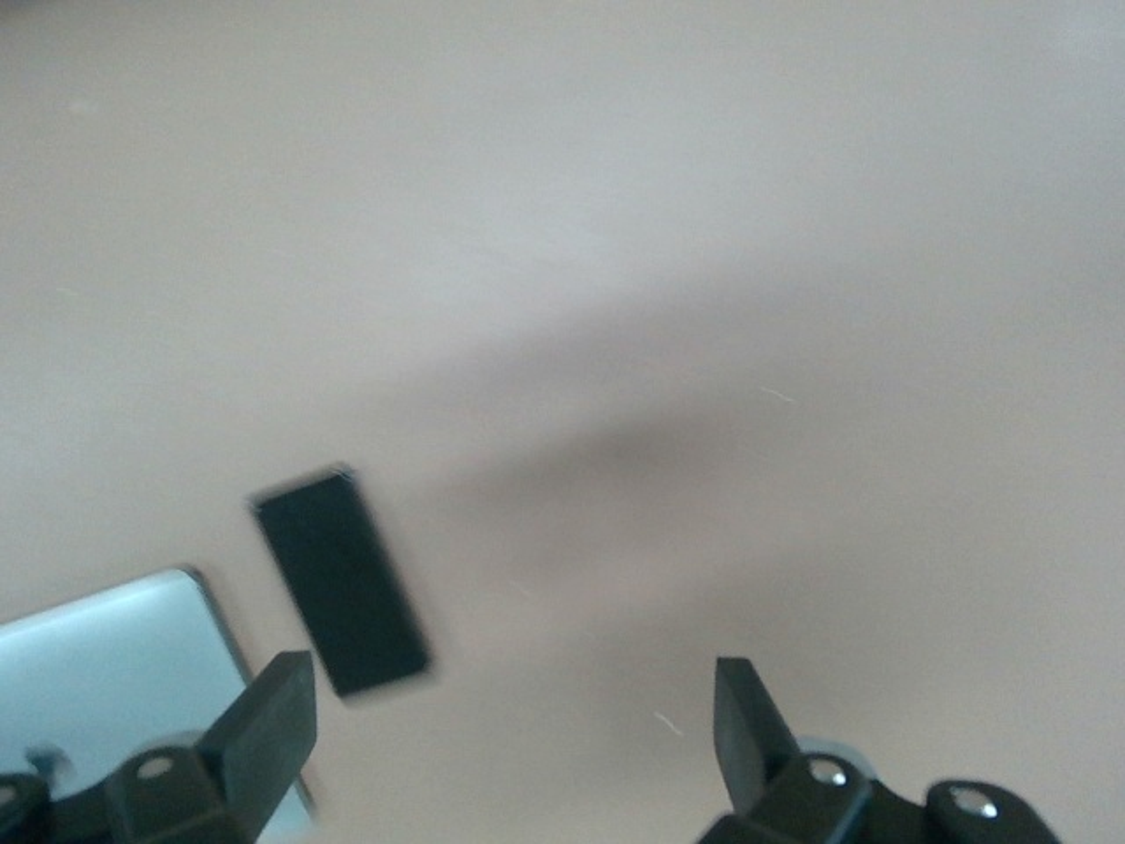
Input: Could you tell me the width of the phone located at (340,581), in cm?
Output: I'd say 7.5 cm.
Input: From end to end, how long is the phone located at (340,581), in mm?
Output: Best guess, 158 mm.
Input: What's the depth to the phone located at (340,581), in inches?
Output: 18.3 in or so.
